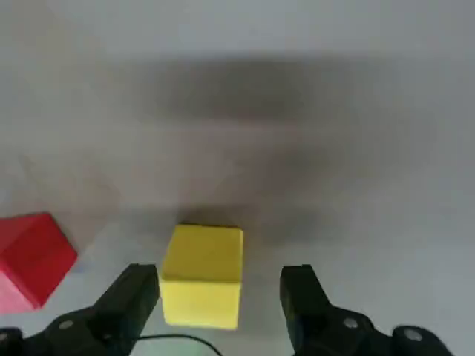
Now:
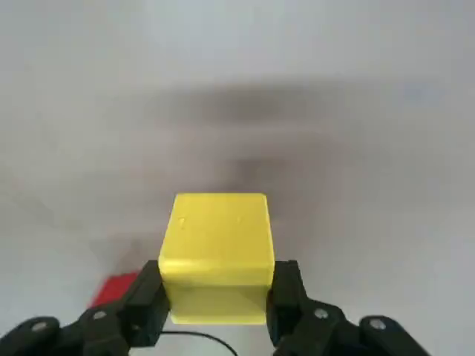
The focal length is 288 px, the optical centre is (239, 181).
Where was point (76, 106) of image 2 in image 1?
out of view
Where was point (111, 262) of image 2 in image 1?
out of view
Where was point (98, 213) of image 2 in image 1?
out of view
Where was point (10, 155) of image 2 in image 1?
out of view
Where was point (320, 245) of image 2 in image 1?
[339, 180]
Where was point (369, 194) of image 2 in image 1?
[445, 81]
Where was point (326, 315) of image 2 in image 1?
on the gripper
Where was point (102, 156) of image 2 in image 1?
out of view
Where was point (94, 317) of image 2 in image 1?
on the gripper
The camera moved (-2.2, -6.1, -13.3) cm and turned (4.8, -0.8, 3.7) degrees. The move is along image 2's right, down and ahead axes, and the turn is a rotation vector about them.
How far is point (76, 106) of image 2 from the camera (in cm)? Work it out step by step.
Same point in image 1: out of view, so can't triangulate
Estimated depth ≈ 25.5 cm
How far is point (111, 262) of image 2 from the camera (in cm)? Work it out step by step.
Same point in image 1: out of view, so can't triangulate
Estimated depth ≈ 33.5 cm
